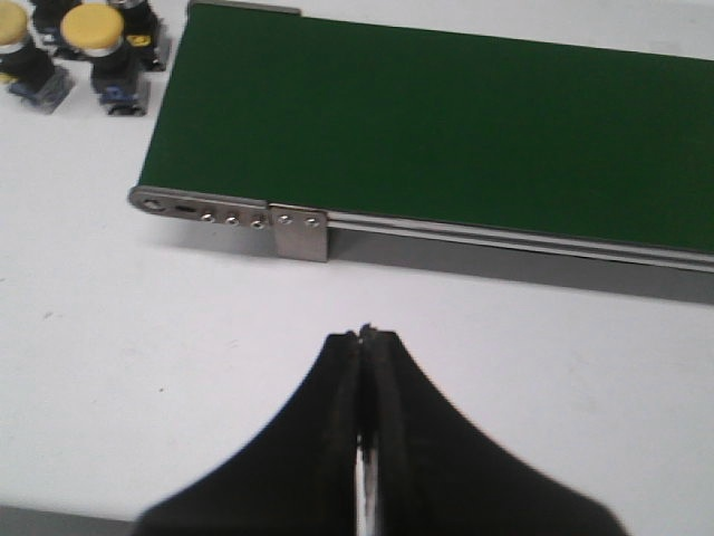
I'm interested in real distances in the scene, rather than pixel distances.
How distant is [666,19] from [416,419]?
0.537 meters

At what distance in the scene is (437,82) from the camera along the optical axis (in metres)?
0.359

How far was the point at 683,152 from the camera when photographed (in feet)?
1.126

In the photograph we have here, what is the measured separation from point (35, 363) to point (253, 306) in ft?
0.438

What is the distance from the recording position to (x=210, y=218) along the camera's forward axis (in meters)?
0.324

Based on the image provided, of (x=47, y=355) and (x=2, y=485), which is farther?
(x=47, y=355)

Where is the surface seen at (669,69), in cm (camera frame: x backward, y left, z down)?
(-36.8, -20.8, -11.6)

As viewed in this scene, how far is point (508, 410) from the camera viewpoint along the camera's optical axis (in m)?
0.337

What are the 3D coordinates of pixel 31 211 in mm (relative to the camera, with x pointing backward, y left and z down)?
(-379, 224, -22)

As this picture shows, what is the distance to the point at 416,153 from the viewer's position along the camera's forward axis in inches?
13.18

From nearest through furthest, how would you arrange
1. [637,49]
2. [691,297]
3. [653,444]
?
1. [653,444]
2. [691,297]
3. [637,49]

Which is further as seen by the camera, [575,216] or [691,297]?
[691,297]

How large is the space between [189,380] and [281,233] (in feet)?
0.346

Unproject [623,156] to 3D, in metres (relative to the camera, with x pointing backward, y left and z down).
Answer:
(-0.340, -0.164, -0.053)

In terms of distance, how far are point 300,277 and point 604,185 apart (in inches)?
7.83

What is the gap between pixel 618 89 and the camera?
1.186 feet

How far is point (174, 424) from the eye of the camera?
0.324m

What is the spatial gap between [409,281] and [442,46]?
160 millimetres

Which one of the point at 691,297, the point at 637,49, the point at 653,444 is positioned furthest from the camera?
the point at 637,49

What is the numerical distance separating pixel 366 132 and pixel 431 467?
290 millimetres

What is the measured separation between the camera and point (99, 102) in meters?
0.403

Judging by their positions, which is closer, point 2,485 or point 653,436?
point 2,485

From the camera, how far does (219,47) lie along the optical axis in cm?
36.5
